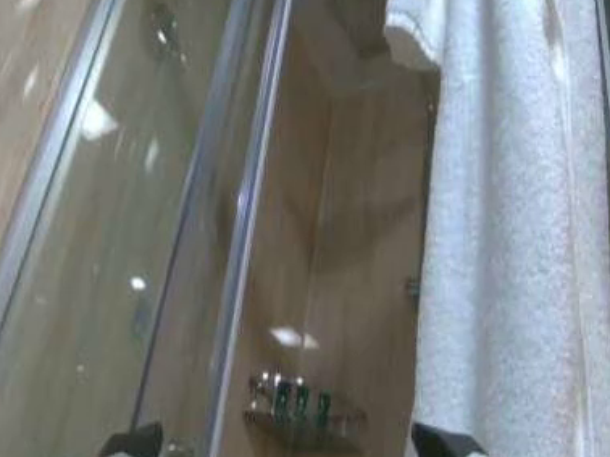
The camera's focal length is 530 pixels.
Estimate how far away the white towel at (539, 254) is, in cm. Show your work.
Real span: about 15.9 cm
Opposite edges: (424, 265), (608, 249)
Span in the image = sqrt((608 - 424)^2 + (265 - 249)^2) = 185 px
Depth = focal length * real span / span in the image = 530 * 15.9 / 185 = 45.6 cm
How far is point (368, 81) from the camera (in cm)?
170.2
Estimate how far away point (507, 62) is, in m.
0.440
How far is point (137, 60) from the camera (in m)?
1.052
